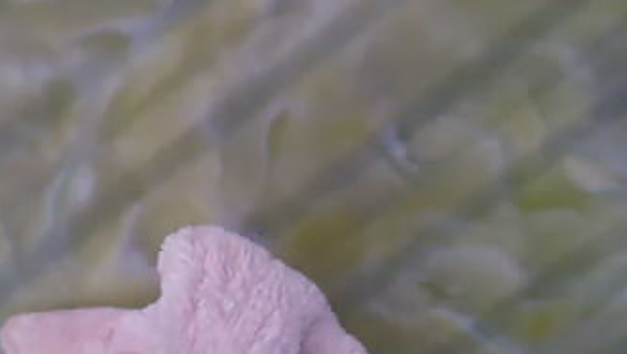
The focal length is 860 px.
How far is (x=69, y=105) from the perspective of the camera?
11.13 inches

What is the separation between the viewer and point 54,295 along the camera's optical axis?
0.963 ft

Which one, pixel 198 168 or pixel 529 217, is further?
pixel 529 217

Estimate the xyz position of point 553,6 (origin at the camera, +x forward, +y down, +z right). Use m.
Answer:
(0.301, -0.059, 0.083)

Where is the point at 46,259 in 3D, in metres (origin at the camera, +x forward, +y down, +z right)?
(0.291, 0.028, -0.092)

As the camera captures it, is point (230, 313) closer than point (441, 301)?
Yes

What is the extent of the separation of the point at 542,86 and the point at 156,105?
0.134 metres

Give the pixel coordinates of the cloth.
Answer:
(198, 339)

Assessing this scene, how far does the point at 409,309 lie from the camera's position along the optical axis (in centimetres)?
31.4

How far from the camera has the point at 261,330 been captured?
181 mm

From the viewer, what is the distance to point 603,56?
0.307 m

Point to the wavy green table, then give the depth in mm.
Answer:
(559, 111), 308 mm

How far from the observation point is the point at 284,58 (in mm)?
291

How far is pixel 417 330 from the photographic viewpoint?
1.035 ft

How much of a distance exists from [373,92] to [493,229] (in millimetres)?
66

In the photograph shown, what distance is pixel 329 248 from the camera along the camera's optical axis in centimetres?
30.5

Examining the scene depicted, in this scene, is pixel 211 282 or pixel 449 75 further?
pixel 449 75

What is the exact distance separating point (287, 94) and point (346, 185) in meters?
0.038
